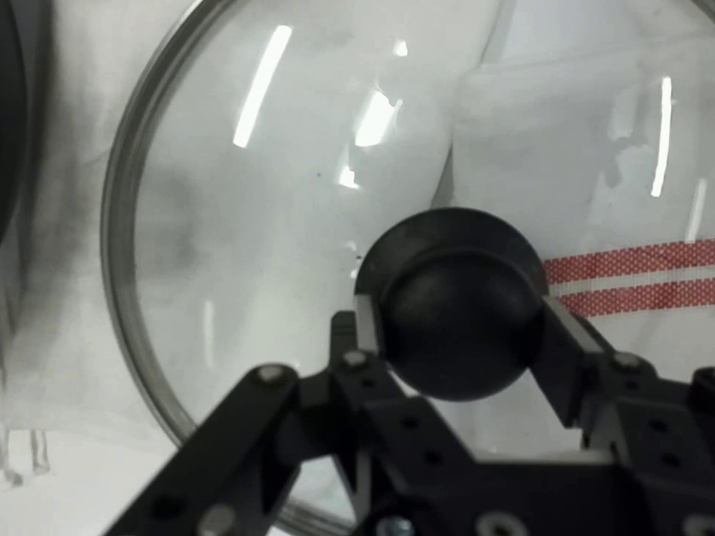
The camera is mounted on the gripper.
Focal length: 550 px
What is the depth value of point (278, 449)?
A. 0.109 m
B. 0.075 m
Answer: A.
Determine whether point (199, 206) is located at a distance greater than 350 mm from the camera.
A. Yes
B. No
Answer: B.
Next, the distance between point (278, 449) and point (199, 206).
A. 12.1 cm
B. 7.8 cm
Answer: A.
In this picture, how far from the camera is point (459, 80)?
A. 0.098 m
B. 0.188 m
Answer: B.
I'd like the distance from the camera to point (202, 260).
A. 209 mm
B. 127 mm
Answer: A.
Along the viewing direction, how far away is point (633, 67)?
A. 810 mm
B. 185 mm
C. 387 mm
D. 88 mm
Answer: B.
